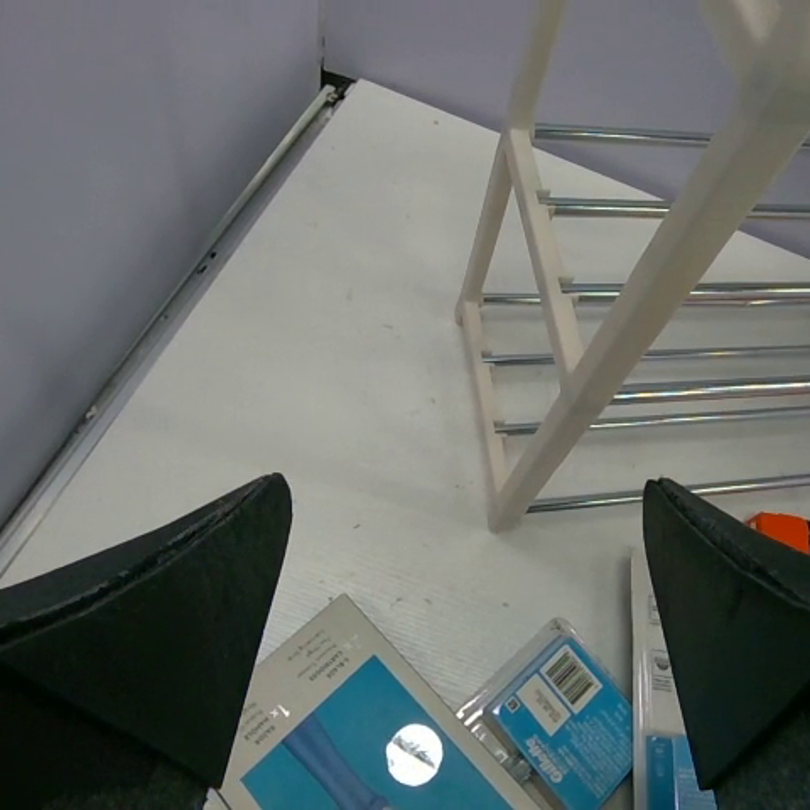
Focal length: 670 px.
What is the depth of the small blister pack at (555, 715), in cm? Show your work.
Actual size ~ 9.2 cm
Edges: (507, 664), (618, 782)
Apparent size = sqrt((618 - 507)**2 + (782 - 664)**2) = 162 px
Depth = focal length * actual size / apparent size = 670 * 9.2 / 162 = 38.0 cm
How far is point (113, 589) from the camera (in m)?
0.082
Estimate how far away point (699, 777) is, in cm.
11.1
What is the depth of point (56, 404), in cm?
45.1
